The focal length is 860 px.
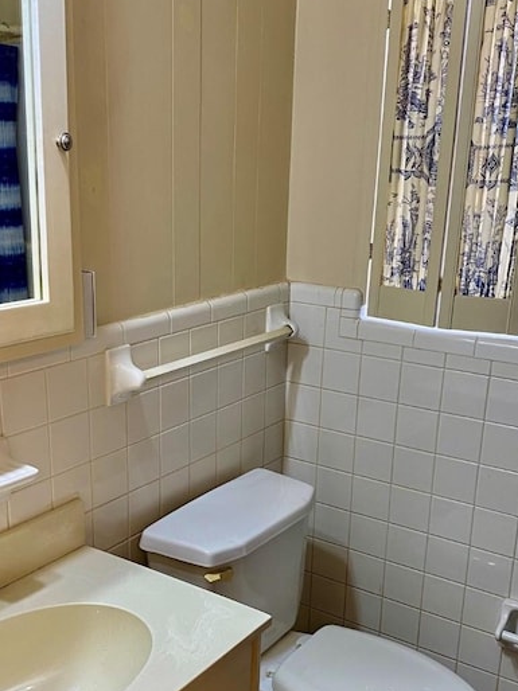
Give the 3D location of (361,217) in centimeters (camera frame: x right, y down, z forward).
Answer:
(24, -31, 211)

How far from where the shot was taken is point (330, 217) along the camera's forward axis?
84.6 inches

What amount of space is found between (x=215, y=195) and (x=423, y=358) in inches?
24.6

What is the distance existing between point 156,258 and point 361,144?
612 millimetres

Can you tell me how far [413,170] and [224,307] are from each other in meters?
0.54

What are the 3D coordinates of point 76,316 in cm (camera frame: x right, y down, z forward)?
(-33, -5, 155)

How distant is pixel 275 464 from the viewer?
2.30m

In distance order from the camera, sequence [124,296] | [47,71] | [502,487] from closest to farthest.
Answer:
[47,71] < [124,296] < [502,487]

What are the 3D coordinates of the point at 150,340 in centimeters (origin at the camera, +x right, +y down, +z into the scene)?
(-22, -1, 177)

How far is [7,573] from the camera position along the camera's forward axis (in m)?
1.49

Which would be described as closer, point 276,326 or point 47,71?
point 47,71

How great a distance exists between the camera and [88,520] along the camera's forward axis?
5.53 feet

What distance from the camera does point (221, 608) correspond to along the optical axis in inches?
56.5

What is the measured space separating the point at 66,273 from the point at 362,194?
2.80 ft

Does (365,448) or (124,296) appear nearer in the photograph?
(124,296)

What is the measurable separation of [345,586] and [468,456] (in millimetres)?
530

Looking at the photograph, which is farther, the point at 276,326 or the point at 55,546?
the point at 276,326

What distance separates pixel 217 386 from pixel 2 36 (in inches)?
34.9

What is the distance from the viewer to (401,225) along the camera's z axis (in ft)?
6.79

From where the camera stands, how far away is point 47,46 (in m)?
1.44

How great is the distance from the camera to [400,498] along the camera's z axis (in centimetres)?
217

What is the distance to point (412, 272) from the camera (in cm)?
208

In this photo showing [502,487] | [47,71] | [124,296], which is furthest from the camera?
[502,487]
